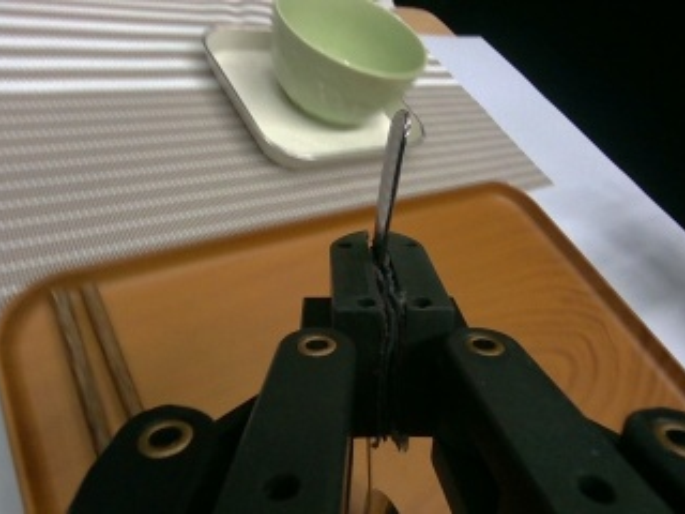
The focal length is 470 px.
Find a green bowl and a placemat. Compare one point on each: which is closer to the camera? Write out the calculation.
Green bowl: pixel (362, 73), depth ≈ 30.4 cm
Placemat: pixel (108, 165), depth ≈ 26.9 cm
Depths: 26.9 < 30.4
Answer: placemat
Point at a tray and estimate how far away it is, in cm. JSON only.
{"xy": [202, 300], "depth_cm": 23.6}
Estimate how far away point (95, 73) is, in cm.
31.1
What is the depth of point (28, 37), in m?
0.310
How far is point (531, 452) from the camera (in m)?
0.051
